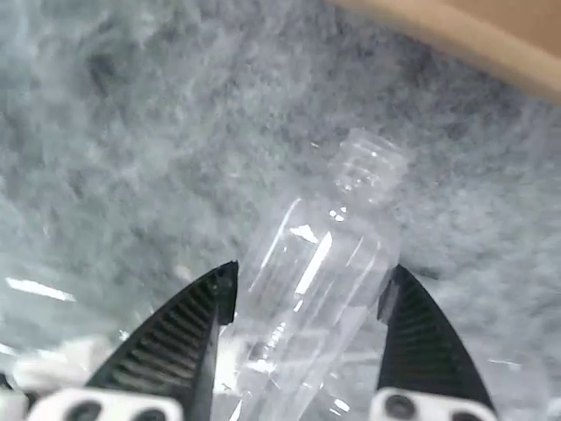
(1) Please tell me the depth of the spot at (x=511, y=404) as seen from the camera. Tell me briefly.
Solution: Its depth is about 8.0 inches.
(2) The spot at (x=521, y=382) or the spot at (x=389, y=181), which one's closer? Tell me briefly.
Solution: The spot at (x=389, y=181) is closest.
(3) Of the spot at (x=206, y=28) and the spot at (x=216, y=217), which lies nearer to the camera? Tell me briefly.
Solution: Closer: the spot at (x=206, y=28)
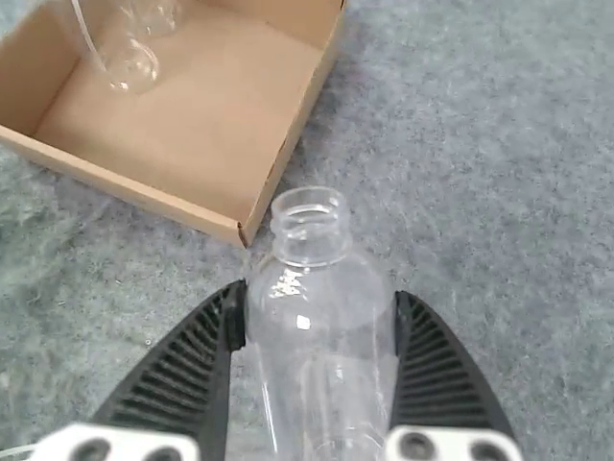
(4) Please tell me the depth of the spot at (x=327, y=279) as seen from the camera. Tell me briefly.
Solution: Its depth is about 5.2 inches.
(5) The spot at (x=71, y=385) or the spot at (x=336, y=54), which one's closer? Tell me briefly.
Solution: The spot at (x=71, y=385) is closest.
(6) Of the spot at (x=554, y=76) and the spot at (x=459, y=435), which lies nearer to the camera? Tell me briefly.
Solution: Closer: the spot at (x=459, y=435)
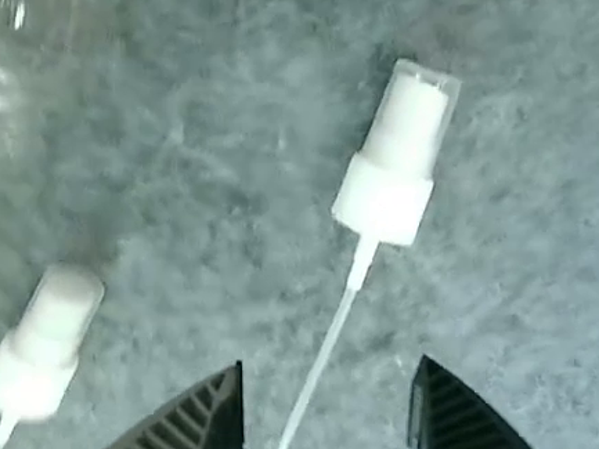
(7) Please tell me the depth of the spot at (x=112, y=438) as seen from the camera. Tell me briefly.
Solution: Its depth is about 8.8 inches.
(8) The spot at (x=480, y=435) or the spot at (x=162, y=198), which one's closer? Tell me briefly.
Solution: The spot at (x=480, y=435) is closest.
(9) Of the spot at (x=346, y=98) and the spot at (x=296, y=405), which lies nearer to the camera? Tell me briefly.
Solution: Closer: the spot at (x=346, y=98)
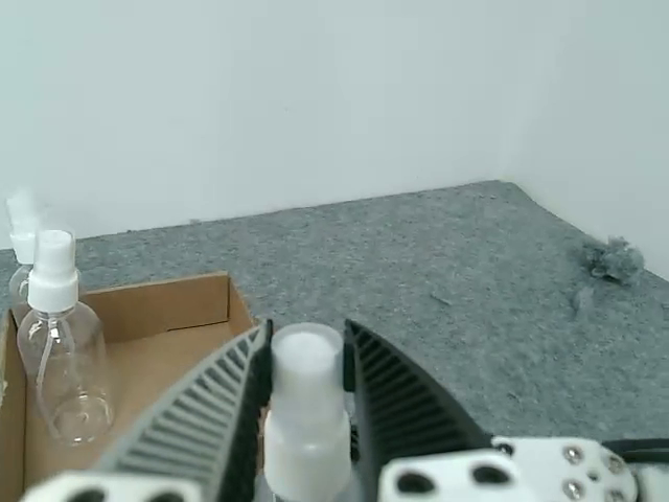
(10) Please tell me the depth of the spot at (x=513, y=110) as seen from the camera. Tell me briefly.
Solution: Its depth is about 29.4 inches.
(11) The spot at (x=419, y=151) or the spot at (x=249, y=150), which one's closer? Tell me briefly.
Solution: The spot at (x=249, y=150) is closest.
(12) Of the spot at (x=453, y=16) and the spot at (x=487, y=448), which lies nearer to the camera? Tell me briefly.
Solution: Closer: the spot at (x=487, y=448)
